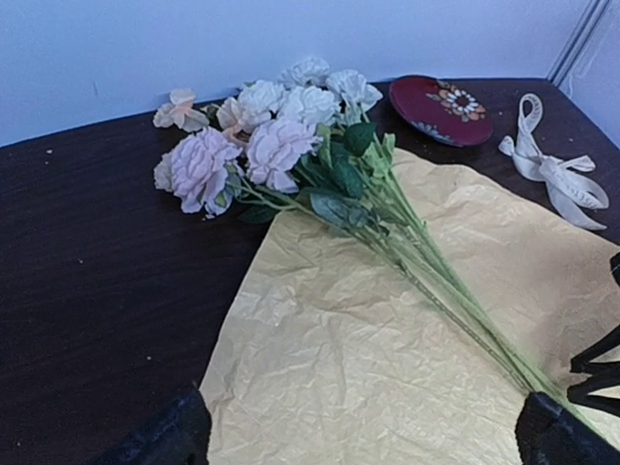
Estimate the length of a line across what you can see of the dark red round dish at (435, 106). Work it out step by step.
Physical size: about 15.2 cm
Edge pixels: (392, 83), (488, 136)
Size in the image = sqrt((488 - 392)^2 + (136 - 83)^2) = 110 px
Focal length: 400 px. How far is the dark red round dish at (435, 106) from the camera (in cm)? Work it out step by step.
Depth = focal length * physical size / size in the image = 400 * 15.2 / 110 = 55.3 cm
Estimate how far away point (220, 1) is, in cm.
37.2
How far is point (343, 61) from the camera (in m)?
0.523
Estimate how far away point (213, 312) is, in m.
0.294
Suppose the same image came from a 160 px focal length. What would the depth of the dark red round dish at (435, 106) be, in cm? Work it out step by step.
Depth = focal length * physical size / size in the image = 160 * 15.2 / 110 = 22.1 cm
